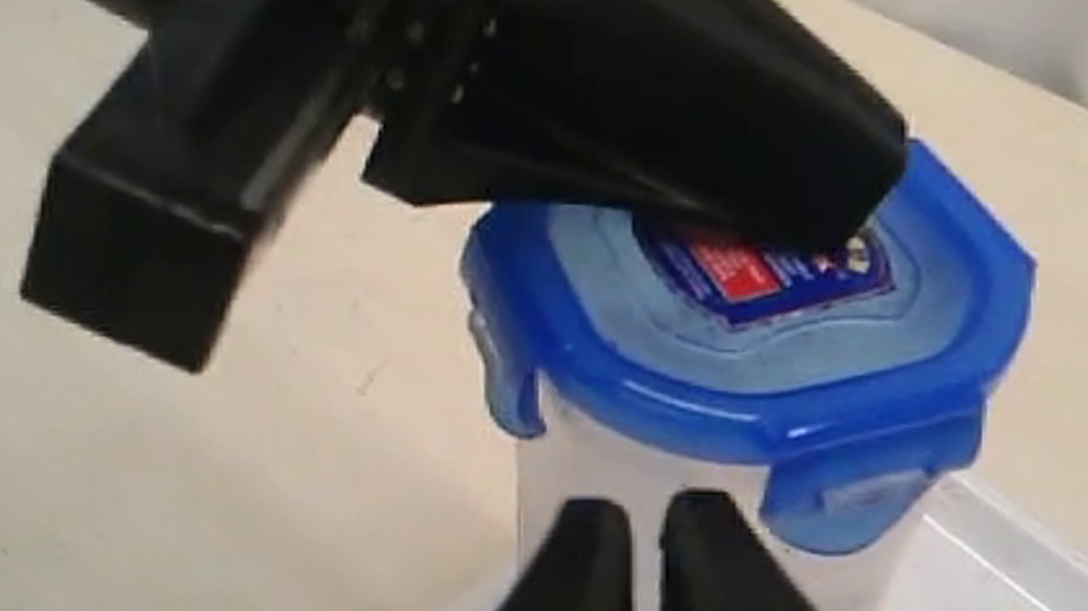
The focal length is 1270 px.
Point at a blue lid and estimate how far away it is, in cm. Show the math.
Pixel: (843, 374)
Edge pixels: (490, 407), (1028, 323)
Span in pixels = sqrt((1028 - 490)**2 + (407 - 323)**2) = 545 px
Physical span ~ 9.1 cm
Depth = focal length * physical span / span in pixels = 1270 * 9.1 / 545 = 21.2 cm
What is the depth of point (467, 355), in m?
0.431
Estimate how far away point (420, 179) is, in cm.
19.2
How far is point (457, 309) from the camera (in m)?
0.448
